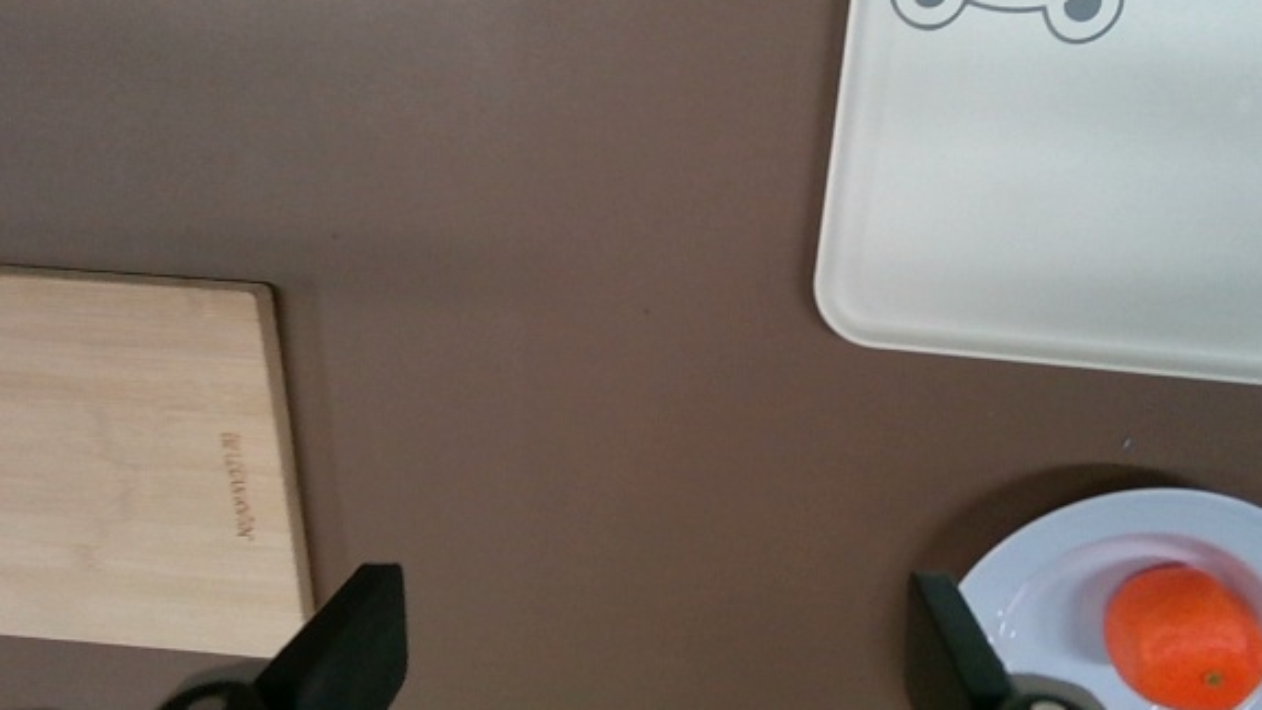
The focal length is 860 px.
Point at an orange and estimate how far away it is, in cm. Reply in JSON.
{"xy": [1183, 640], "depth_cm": 43.1}
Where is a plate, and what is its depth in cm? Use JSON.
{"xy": [1038, 590], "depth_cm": 47.2}
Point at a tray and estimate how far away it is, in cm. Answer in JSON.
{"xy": [1122, 146], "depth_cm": 40.2}
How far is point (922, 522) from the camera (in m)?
0.478
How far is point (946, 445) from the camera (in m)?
0.461
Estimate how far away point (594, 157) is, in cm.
42.2
